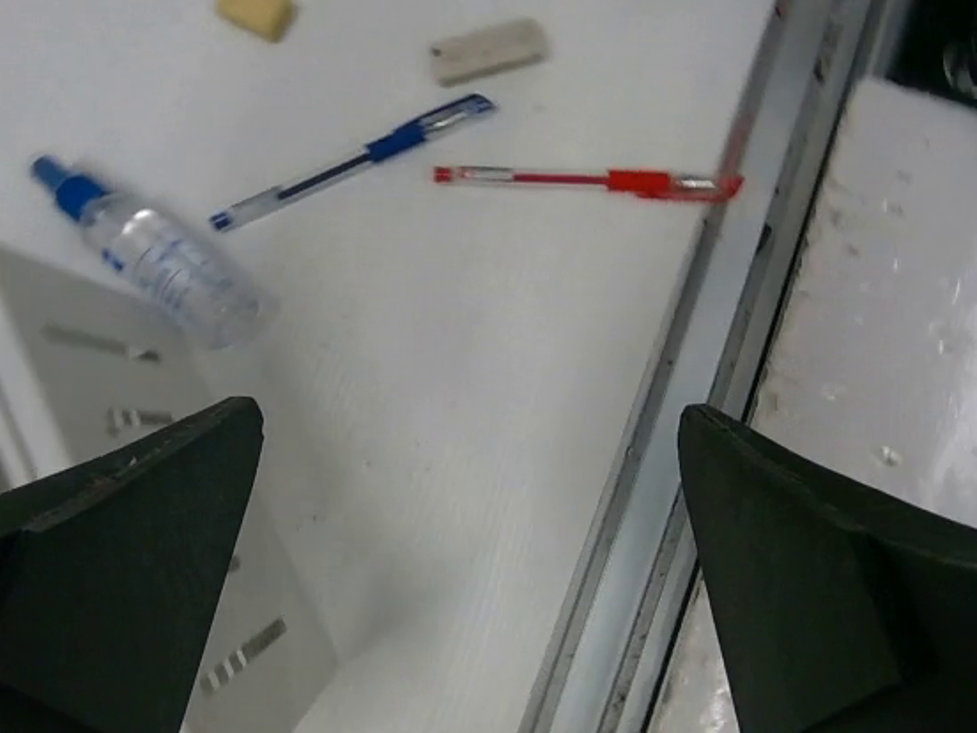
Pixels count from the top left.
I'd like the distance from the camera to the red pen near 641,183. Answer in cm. 33.7 cm
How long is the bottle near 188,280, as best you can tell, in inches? 5.2 in
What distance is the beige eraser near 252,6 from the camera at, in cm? 34.5 cm
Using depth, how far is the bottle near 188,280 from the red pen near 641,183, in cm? 21.7 cm
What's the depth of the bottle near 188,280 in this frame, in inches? 12.2 in
